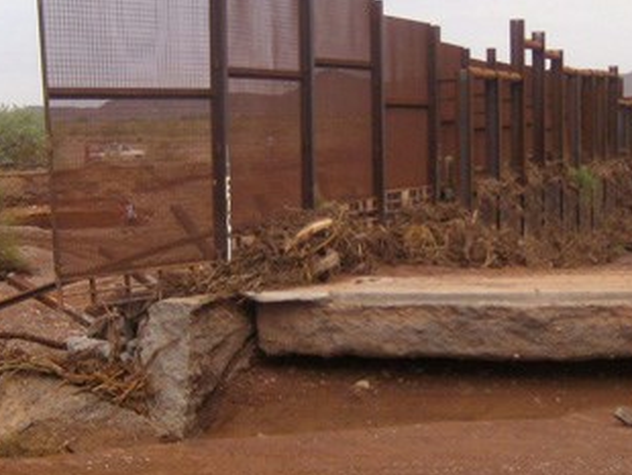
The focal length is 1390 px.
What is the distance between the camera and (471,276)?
965 cm

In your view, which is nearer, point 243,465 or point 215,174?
point 243,465

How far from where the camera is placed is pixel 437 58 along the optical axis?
13193mm

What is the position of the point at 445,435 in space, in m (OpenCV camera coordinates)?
(0.69, 1.06, 7.39)

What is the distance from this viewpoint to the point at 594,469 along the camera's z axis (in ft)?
22.1

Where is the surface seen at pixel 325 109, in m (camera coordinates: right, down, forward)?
(0.07, -0.96, 10.38)

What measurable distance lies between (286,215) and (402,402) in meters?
1.89

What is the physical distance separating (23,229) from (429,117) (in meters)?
12.0

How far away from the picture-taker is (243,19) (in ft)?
29.6

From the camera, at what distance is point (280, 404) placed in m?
8.13

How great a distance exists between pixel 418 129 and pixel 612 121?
18.4 meters

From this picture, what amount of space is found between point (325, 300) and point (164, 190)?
1.17 metres

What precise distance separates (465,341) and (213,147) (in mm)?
1998

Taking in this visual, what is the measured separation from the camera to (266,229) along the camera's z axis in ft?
30.1

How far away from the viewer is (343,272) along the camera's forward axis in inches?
369

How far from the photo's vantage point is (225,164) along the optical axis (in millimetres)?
8740

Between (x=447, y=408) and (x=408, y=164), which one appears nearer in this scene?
(x=447, y=408)

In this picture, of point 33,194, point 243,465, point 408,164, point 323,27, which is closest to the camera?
point 243,465

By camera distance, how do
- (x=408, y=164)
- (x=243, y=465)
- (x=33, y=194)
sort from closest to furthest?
(x=243, y=465)
(x=408, y=164)
(x=33, y=194)

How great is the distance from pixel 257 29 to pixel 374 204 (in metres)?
2.42

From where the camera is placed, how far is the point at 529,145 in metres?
18.6

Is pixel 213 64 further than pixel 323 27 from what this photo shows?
No

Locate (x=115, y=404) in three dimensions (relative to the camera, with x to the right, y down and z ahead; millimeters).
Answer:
(-1107, 924, 7727)
